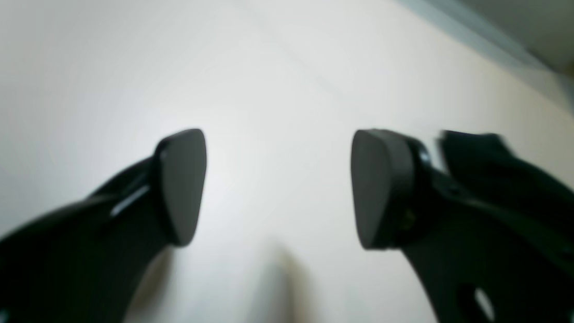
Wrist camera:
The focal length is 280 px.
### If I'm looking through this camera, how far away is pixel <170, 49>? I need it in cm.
18.0 centimeters

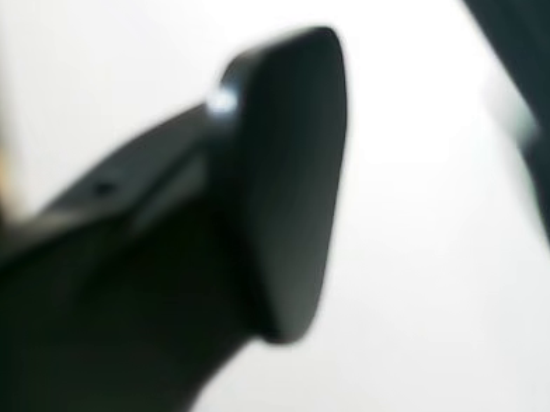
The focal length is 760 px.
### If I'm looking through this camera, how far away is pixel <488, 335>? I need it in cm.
22.6 centimeters

